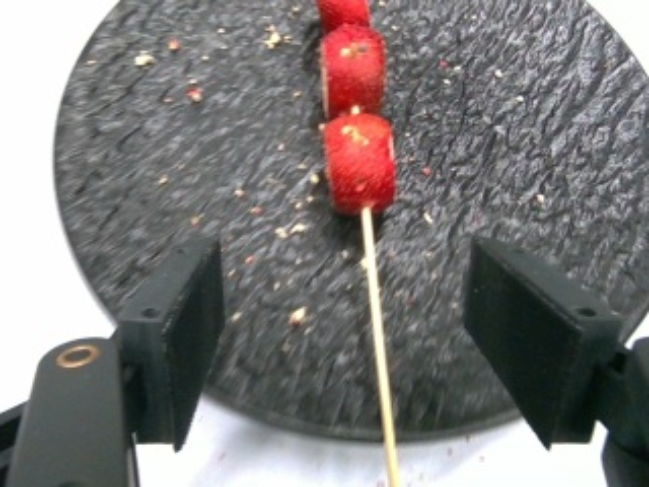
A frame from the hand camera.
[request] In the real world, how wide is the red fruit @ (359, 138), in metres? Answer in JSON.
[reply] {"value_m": 0.020}
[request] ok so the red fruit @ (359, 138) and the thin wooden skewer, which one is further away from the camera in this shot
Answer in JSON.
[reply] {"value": "red fruit"}
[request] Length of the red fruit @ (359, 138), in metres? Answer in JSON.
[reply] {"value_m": 0.029}
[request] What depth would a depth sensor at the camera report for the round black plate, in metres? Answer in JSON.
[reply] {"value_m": 0.158}
